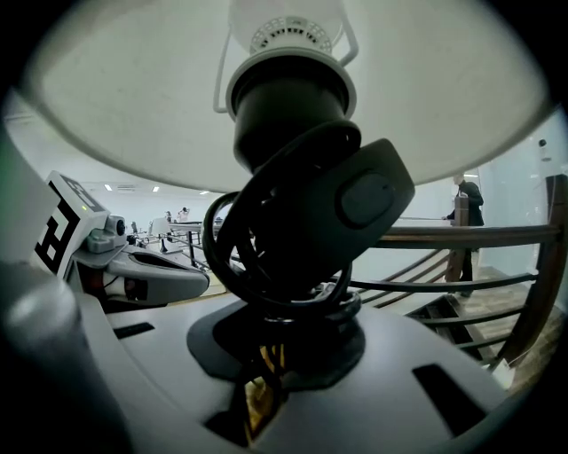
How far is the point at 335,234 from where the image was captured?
0.222ft

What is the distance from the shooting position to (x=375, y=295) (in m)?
1.689

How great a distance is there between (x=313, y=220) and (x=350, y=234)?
0.88 inches

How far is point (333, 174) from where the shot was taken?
0.065 metres

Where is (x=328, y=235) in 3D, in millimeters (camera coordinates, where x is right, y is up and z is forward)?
(24, -6, 68)

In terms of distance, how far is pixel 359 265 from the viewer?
1.873 m

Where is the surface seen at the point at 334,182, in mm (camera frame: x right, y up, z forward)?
(26, 22, 65)

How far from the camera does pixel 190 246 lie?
147.6 cm

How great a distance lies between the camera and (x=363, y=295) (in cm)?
181.8

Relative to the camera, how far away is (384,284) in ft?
1.450

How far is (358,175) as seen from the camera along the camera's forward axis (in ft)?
0.207

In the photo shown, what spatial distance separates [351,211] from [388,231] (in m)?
0.496

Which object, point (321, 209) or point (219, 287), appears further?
point (219, 287)

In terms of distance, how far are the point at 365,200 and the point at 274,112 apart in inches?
3.27

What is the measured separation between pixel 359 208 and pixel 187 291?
166 mm
